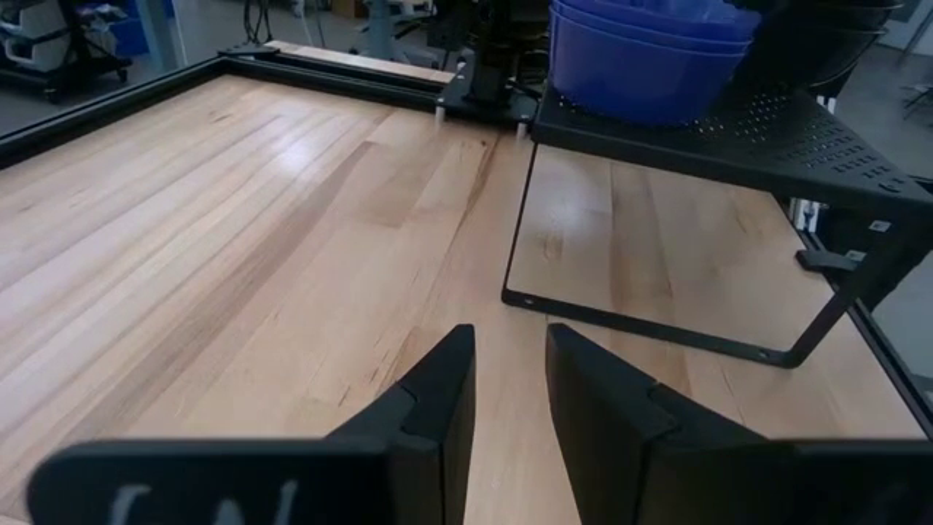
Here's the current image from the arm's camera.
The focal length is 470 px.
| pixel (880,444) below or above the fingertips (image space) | below |
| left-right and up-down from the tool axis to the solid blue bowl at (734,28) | right by 126 mm, up by 89 mm |
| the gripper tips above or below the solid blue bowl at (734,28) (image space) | below |
